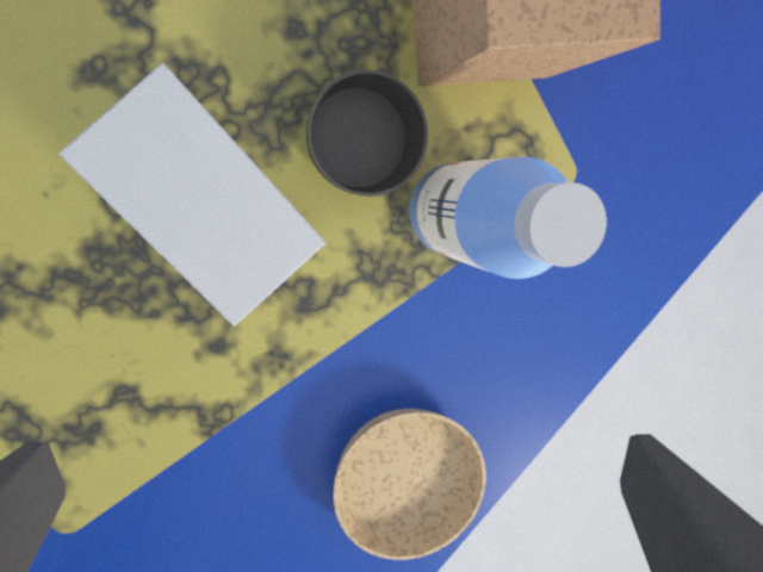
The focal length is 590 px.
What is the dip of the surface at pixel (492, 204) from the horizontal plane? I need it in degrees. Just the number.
63
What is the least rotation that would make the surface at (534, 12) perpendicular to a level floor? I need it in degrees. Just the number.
90
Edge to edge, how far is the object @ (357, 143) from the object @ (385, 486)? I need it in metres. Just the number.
0.119
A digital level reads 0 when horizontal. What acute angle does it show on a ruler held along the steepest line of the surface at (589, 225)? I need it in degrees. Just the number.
0
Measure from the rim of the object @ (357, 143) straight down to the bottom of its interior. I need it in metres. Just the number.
0.028
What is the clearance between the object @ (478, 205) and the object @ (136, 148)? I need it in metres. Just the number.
0.053
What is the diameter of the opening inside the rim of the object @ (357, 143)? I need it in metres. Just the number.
0.055
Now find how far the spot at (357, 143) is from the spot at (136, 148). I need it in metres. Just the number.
0.111
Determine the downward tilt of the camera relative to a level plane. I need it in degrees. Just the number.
74
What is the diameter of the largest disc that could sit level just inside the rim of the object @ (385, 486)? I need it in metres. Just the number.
0.084
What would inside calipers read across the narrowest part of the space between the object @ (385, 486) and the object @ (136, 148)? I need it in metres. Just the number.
0.095
